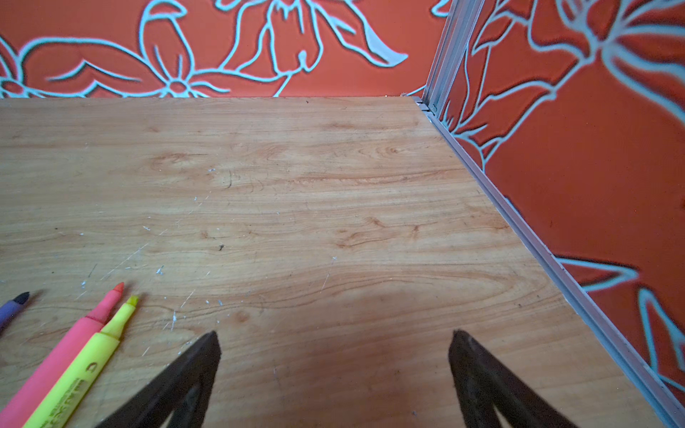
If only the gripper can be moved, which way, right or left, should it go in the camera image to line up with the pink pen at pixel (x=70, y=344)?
Left.
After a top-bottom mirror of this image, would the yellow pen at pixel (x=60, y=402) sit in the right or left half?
Left.
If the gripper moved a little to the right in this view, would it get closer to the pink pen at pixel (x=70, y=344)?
No.
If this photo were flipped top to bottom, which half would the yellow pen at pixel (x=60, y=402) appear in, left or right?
Left.
